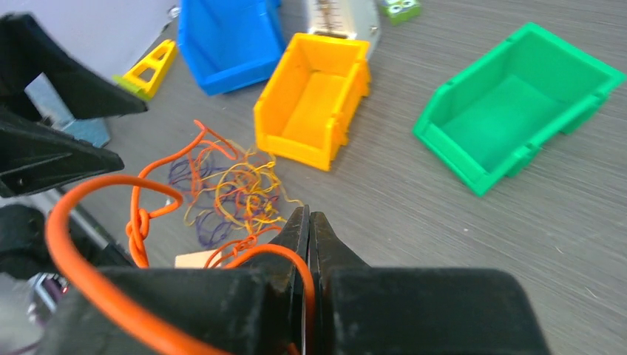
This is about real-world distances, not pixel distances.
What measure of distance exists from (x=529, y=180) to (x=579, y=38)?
229 mm

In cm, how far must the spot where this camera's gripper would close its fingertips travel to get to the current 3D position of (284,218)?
31.3

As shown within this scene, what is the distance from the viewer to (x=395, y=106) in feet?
1.57

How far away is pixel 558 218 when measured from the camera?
363 mm

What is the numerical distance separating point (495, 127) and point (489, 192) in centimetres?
9.2

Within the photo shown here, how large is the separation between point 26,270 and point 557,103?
28.96 inches

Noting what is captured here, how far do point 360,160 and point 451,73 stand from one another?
19.0 centimetres

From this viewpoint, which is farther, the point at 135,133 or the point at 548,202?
the point at 135,133

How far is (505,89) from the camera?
435 millimetres

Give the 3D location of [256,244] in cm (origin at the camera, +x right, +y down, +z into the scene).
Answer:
(-8.3, 9.4, 45.5)

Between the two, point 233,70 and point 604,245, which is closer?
point 604,245

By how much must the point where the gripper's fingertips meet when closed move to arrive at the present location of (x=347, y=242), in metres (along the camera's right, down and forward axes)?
(0.045, 0.068, 0.271)

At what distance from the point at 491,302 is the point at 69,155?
1.030 ft

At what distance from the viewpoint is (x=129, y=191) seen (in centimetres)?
55.9

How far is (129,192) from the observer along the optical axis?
0.56 m

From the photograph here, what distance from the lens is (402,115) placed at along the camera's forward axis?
0.47 metres

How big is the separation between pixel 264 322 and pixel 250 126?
0.52 meters

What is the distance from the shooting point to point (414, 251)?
0.39 metres

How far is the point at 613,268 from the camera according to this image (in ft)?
1.09

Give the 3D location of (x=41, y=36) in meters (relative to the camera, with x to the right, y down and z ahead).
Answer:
(-0.241, -0.124, 0.278)

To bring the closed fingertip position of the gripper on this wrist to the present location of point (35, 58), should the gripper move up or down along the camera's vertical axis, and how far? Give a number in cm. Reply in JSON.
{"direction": "up", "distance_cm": 12.5}

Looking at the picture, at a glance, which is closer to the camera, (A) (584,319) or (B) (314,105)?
(A) (584,319)

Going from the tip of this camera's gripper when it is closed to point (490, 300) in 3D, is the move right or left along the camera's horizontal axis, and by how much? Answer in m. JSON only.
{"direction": "right", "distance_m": 0.021}

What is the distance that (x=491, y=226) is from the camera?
0.38 meters

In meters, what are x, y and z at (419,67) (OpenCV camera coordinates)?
(0.161, -0.171, 0.492)

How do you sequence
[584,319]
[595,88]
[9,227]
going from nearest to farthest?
1. [584,319]
2. [595,88]
3. [9,227]

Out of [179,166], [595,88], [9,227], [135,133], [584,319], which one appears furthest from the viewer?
[135,133]
